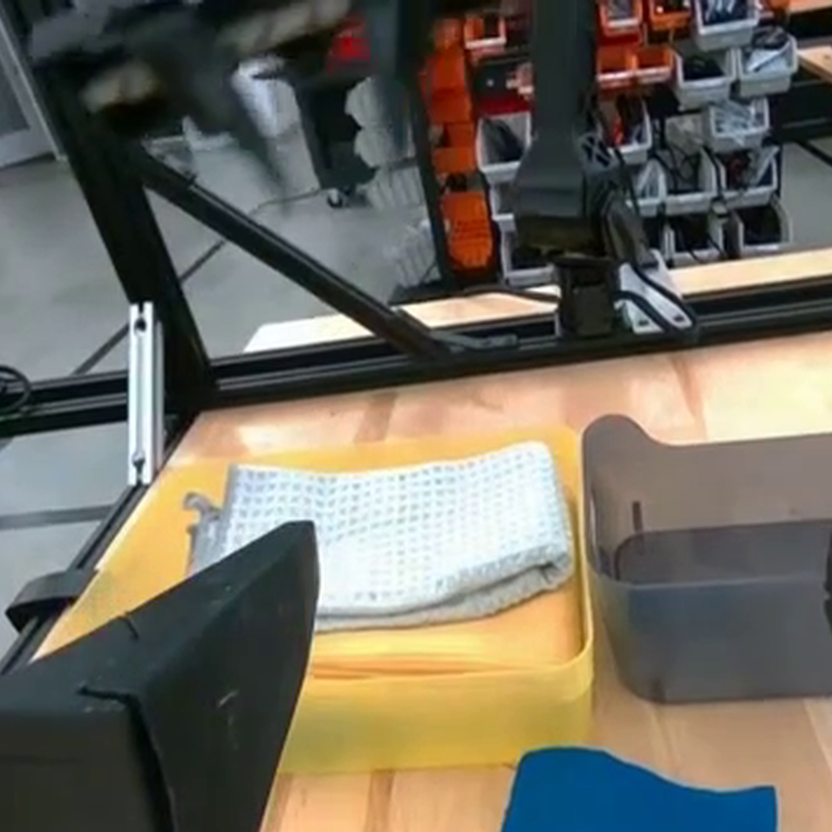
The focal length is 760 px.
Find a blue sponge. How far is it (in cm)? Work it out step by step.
Pixel: (587, 798)
Opposite edges: (512, 795), (774, 795)
Size in the image = 774 − 512 = 262 px
Physical size ≈ 10.3 cm
Distance = focal length × physical size / size in the image = 760 × 10.3 / 262 = 29.9 cm
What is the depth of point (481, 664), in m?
0.341
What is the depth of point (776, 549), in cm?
42.2
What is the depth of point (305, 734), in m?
0.330
